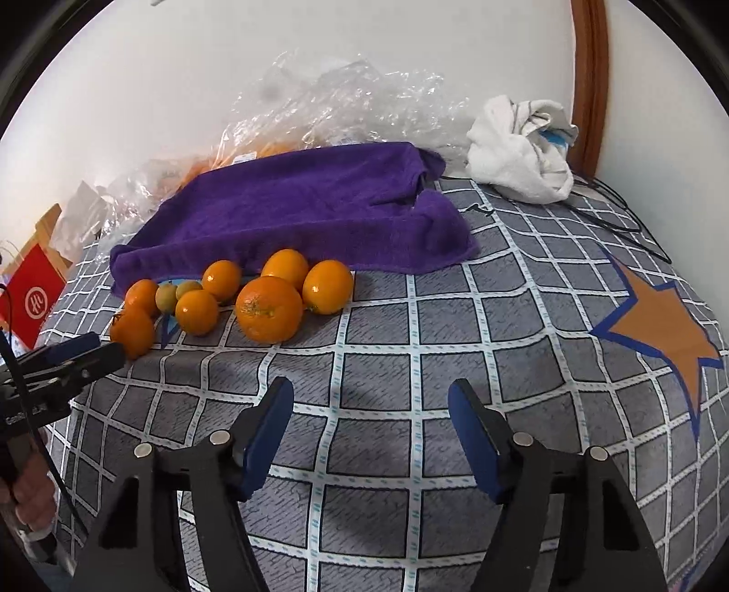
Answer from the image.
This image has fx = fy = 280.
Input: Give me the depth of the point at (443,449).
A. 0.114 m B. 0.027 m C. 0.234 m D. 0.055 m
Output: A.
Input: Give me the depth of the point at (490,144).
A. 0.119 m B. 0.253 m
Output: B.
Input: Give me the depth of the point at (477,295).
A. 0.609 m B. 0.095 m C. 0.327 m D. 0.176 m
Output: D.
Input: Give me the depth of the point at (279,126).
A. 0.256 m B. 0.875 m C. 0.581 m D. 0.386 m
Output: D.
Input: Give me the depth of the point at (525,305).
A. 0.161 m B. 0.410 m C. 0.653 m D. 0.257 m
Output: A.
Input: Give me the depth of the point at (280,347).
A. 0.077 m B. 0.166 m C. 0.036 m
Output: B.
